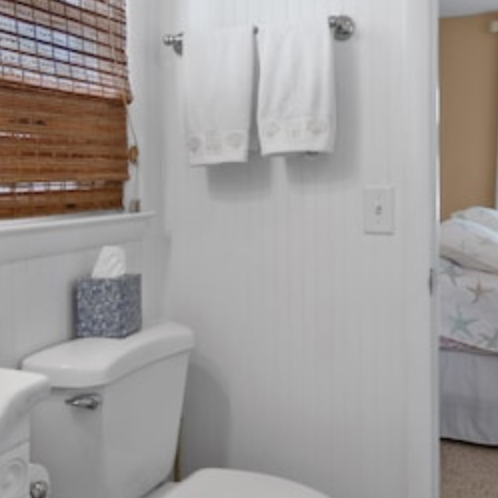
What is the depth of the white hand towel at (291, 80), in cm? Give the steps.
Opposite edges: (295, 23), (295, 154)
Physical size ≈ 32.1 cm
Apparent size = 154 − 23 = 131 px
Focal length ≈ 700 px
Distance from the camera = focal length × physical size / apparent size = 700 × 32.1 / 131 = 171.5 cm
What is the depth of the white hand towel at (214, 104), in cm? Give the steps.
Opposite edges: (218, 27), (218, 164)
Physical size ≈ 35.6 cm
Apparent size = 164 − 27 = 137 px
Distance from the camera = focal length × physical size / apparent size = 700 × 35.6 / 137 = 181.9 cm
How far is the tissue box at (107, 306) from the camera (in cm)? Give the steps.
Opposite edges: (71, 305), (142, 305)
Physical size ≈ 16.3 cm
Apparent size = 142 − 71 = 71 px
Distance from the camera = focal length × physical size / apparent size = 700 × 16.3 / 71 = 160.7 cm
